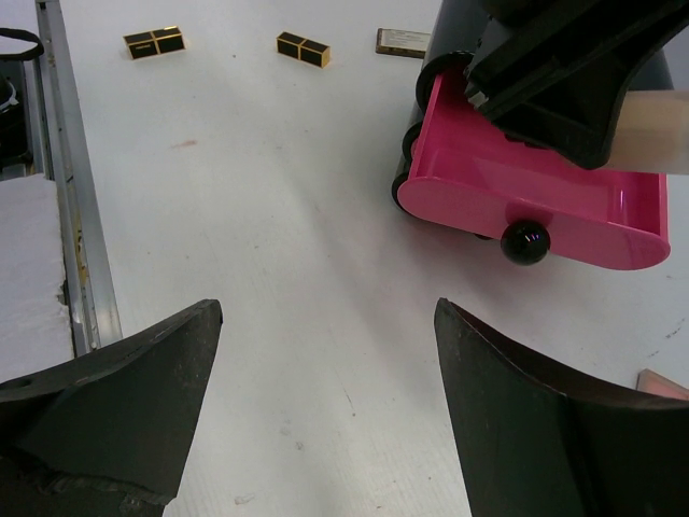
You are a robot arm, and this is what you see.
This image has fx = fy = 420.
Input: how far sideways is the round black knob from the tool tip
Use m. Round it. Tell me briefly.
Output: For the round black knob: 0.12 m right.
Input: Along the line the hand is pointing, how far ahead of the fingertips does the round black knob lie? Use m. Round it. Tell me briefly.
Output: 0.10 m forward.
